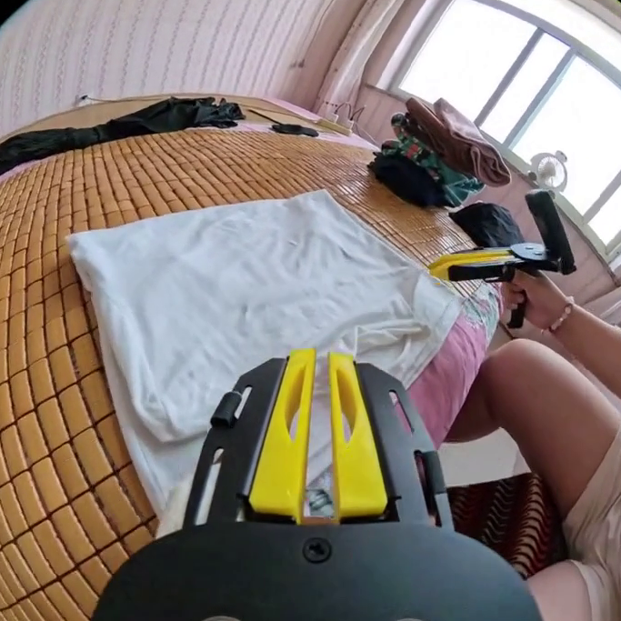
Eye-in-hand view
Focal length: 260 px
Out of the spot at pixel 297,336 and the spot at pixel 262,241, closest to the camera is the spot at pixel 297,336.
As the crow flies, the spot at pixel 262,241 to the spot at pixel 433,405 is 33.6 cm.
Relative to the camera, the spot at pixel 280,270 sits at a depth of 34.9 cm.
